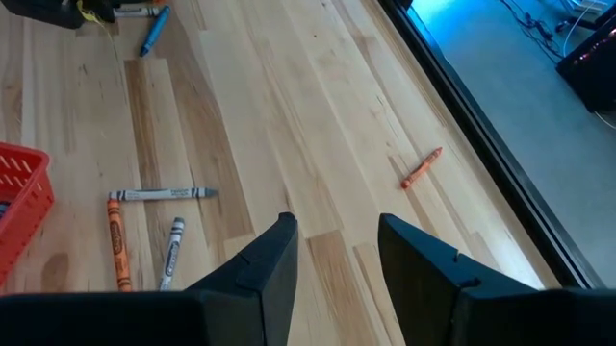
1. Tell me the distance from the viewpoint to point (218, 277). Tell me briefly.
I'd say 6.2 cm.
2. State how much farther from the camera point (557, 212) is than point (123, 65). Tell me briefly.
135.1 cm more distance.
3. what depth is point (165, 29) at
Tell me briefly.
Roughly 38.3 cm.
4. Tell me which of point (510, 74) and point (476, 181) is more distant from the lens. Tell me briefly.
Point (510, 74).
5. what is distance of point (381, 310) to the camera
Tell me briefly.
It's about 28.9 cm away.
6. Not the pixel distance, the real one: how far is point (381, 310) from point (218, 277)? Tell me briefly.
roughly 26.4 cm
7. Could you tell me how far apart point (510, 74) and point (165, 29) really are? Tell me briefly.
Roughly 252.6 cm.
